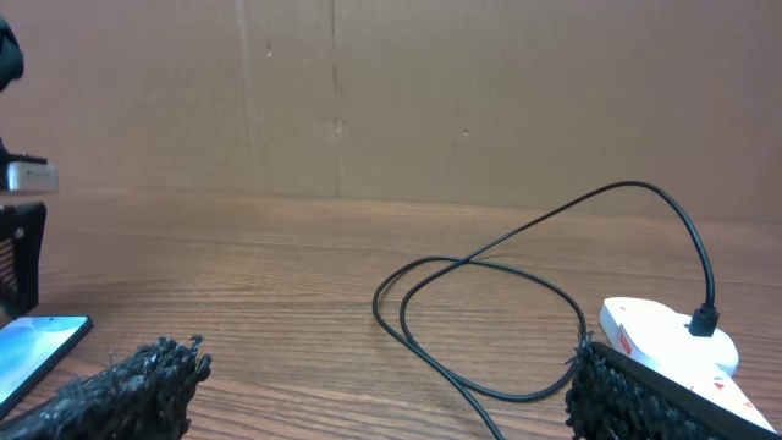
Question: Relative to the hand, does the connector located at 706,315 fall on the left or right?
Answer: Hmm, right.

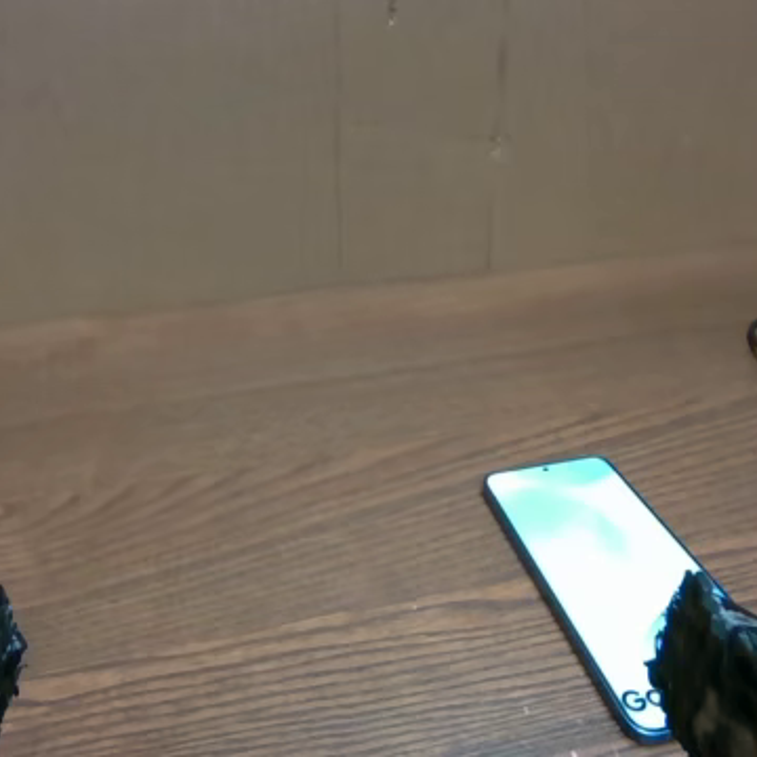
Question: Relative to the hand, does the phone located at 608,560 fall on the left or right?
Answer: Hmm, right.

